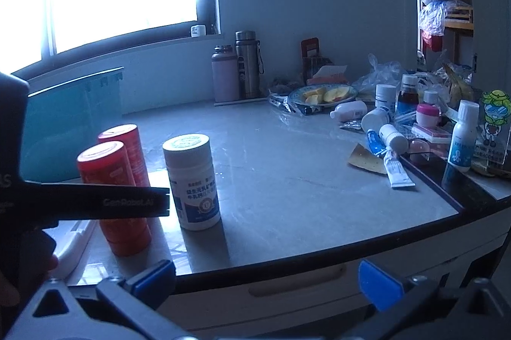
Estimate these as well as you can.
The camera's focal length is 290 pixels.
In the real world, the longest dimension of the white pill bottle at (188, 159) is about 97 mm.
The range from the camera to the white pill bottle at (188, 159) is 247 mm.
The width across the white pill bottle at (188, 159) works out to 44 mm.
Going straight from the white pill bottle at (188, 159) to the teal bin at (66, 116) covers 291 mm.
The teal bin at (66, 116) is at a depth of 356 mm.
